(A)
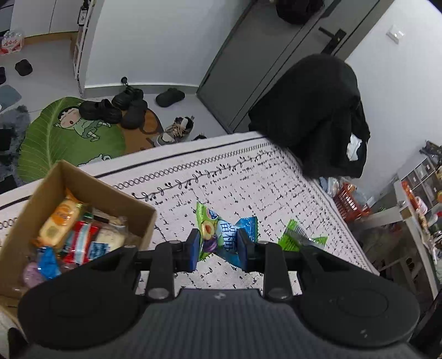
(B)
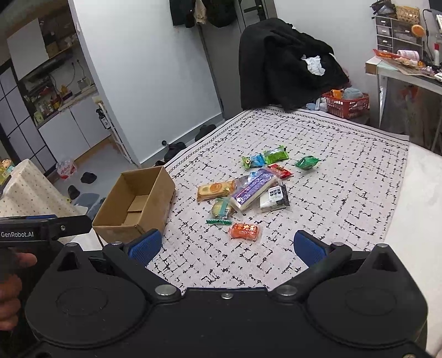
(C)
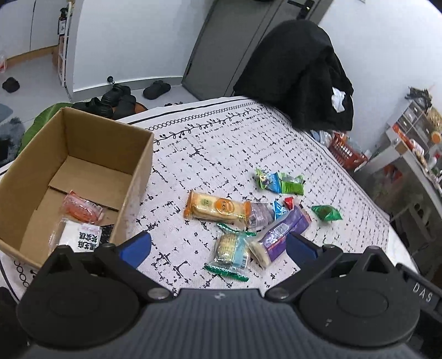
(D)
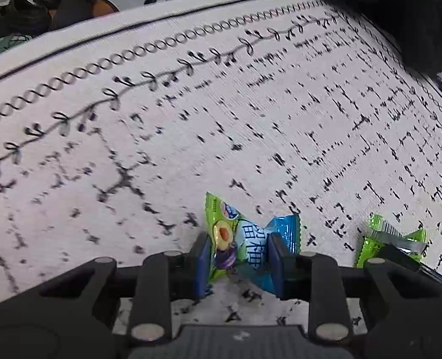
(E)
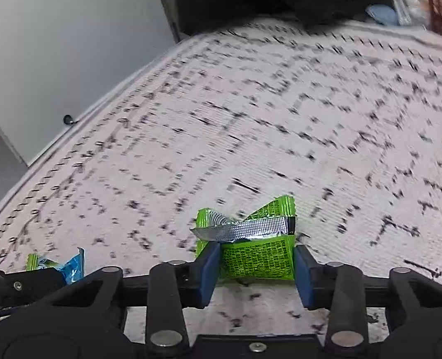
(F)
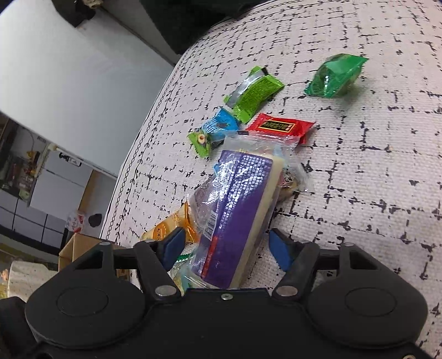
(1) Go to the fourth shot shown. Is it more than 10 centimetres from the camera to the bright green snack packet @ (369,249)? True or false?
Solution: true
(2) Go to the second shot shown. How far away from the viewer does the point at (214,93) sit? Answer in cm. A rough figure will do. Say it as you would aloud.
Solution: one hundred seventy-five centimetres
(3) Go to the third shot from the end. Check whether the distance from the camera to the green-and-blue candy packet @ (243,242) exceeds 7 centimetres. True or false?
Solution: true
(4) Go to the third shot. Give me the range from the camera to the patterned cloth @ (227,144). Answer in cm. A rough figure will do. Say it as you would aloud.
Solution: forty-four centimetres
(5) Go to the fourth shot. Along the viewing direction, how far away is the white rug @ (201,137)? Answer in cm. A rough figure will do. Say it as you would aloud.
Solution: twenty-two centimetres
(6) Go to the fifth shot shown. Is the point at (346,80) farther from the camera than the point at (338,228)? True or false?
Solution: true
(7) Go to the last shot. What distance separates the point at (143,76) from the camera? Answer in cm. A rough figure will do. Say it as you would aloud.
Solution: one hundred twenty-two centimetres
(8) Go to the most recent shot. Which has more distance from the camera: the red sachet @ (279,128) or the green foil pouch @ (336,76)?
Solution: the red sachet
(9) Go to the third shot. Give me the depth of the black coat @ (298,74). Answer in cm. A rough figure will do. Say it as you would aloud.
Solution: fifty-three centimetres
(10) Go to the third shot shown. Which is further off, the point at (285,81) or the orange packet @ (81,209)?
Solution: the point at (285,81)
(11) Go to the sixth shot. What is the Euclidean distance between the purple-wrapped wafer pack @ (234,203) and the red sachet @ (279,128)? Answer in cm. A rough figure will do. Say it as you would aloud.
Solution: eight centimetres
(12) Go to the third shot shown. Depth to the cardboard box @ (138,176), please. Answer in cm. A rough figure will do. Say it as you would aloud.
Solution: twenty-one centimetres
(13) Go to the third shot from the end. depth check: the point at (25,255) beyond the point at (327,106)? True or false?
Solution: false
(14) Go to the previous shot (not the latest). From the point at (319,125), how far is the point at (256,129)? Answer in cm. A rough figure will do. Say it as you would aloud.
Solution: five centimetres
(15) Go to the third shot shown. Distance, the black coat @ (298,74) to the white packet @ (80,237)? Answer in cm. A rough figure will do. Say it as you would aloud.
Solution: sixty-six centimetres
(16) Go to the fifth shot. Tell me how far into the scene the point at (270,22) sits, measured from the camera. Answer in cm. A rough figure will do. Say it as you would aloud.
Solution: thirty-seven centimetres
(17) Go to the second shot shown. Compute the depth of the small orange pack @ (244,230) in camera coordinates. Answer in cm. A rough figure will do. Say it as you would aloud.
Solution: thirty-eight centimetres
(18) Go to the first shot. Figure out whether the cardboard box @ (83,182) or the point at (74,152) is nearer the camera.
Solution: the cardboard box @ (83,182)
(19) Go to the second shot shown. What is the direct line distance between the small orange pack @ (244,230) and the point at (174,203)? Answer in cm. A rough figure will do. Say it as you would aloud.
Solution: twenty-four centimetres
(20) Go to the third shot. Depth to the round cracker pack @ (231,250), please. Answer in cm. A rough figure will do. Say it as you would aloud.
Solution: twenty-seven centimetres
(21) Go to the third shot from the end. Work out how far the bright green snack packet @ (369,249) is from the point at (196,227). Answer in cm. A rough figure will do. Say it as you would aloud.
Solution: twelve centimetres
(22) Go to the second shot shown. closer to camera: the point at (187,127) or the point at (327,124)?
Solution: the point at (327,124)
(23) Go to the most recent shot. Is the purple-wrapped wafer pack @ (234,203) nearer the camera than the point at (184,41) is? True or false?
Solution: true
